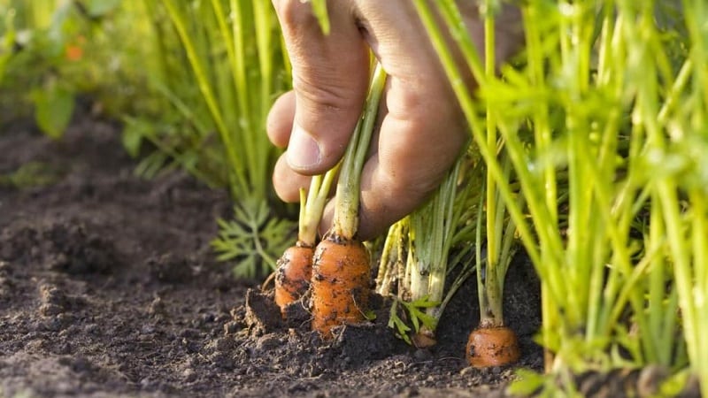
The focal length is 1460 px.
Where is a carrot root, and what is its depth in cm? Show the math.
Pixel: (339, 284)
Edges: (330, 337), (345, 240)
Size in the image = √((345 - 330)² + (337 - 240)²) = 98 px
True size ≈ 3.1 cm
Distance = focal length · true size / size in the image = 1460 · 3.1 / 98 = 46.2 cm
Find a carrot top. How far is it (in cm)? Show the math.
Pixel: (357, 161)
Edges: (339, 235), (378, 64)
Size in the image = √((378 - 339)² + (235 - 64)²) = 175 px
True size ≈ 5.6 cm
Distance = focal length · true size / size in the image = 1460 · 5.6 / 175 = 46.7 cm
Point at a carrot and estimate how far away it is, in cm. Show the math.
Pixel: (340, 240)
Edges: (329, 335), (377, 65)
Size in the image = √((377 - 329)² + (335 - 65)²) = 274 px
True size ≈ 8.7 cm
Distance = focal length · true size / size in the image = 1460 · 8.7 / 274 = 46.4 cm
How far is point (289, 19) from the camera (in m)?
0.443
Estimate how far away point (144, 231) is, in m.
0.623
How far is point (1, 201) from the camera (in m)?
0.662
